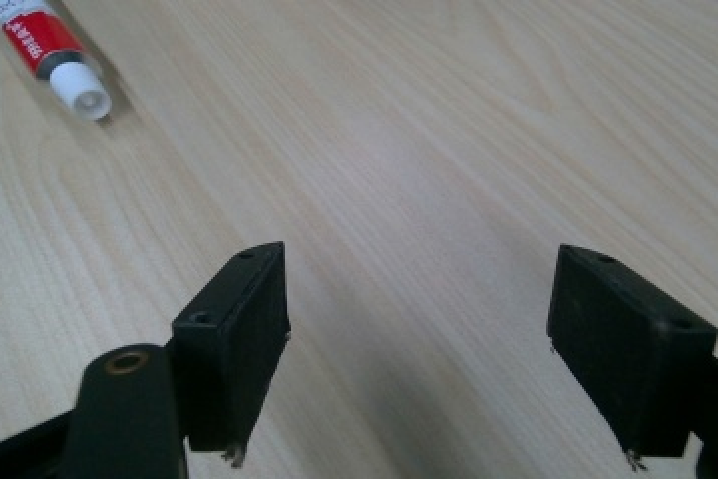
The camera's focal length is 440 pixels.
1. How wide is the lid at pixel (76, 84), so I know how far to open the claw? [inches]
0.5 inches.
